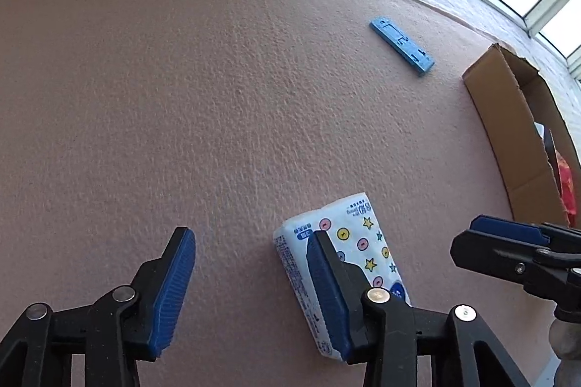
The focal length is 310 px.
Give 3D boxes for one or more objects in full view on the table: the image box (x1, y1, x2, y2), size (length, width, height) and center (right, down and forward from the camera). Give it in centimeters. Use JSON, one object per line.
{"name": "blue plastic object", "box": [307, 235, 352, 361], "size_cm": [4.0, 0.4, 8.6], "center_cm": [0.3, 3.8, 11.6]}
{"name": "blue plastic object", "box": [148, 229, 195, 357], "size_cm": [4.2, 0.8, 7.4], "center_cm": [-4.2, 3.5, 10.5]}

